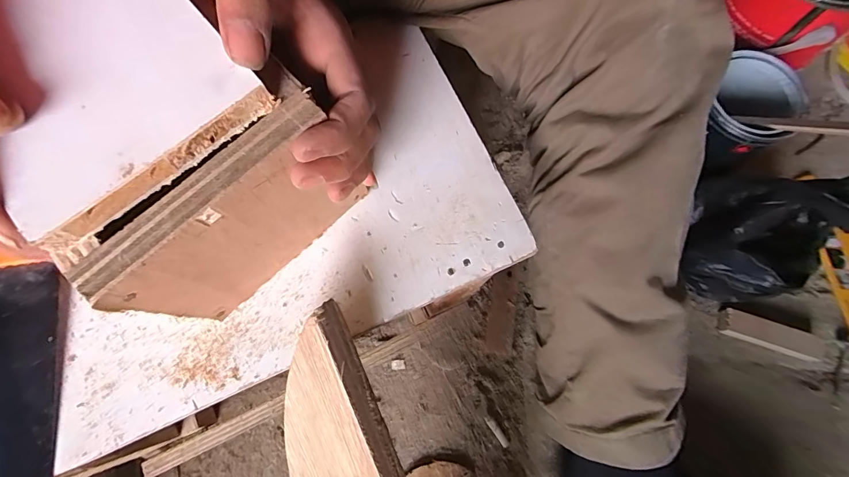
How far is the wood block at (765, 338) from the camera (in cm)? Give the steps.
Edges: (718, 318), (825, 354)
True size ≈ 12.8 cm
Apparent size = √((825 − 718)² + (354 − 318)²) = 113 px
Focal length ≈ 400 px
Distance = focal length × true size / apparent size = 400 × 12.8 / 113 = 45.3 cm
